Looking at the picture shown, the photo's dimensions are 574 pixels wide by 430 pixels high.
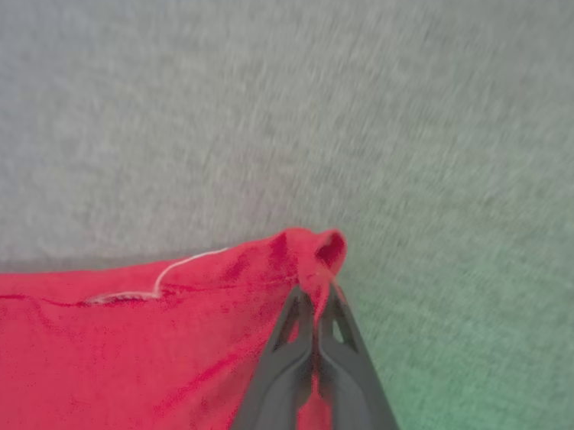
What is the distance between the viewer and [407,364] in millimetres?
107

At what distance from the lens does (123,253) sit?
129 mm

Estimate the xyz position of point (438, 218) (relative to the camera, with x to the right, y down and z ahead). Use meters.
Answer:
(0.046, 0.001, 0.114)

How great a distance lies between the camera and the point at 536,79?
0.388ft

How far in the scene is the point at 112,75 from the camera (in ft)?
0.467

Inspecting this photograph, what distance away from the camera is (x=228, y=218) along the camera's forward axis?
0.125 m

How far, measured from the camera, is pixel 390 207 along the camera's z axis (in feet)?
0.382

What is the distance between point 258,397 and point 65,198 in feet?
0.354

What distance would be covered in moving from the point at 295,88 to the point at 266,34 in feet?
0.073

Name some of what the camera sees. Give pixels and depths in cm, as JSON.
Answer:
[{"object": "garment", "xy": [51, 366], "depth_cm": 11.9}]

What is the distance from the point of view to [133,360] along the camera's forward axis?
0.114 m

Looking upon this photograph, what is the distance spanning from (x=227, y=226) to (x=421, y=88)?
76 mm

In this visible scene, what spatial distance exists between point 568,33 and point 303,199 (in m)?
0.099

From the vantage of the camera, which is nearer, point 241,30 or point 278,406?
point 278,406

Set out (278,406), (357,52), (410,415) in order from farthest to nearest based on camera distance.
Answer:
(357,52) → (410,415) → (278,406)

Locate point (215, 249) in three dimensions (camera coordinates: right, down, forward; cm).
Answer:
(-2.3, 1.1, 12.3)

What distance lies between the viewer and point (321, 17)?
0.134 meters

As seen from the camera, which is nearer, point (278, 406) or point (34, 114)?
point (278, 406)
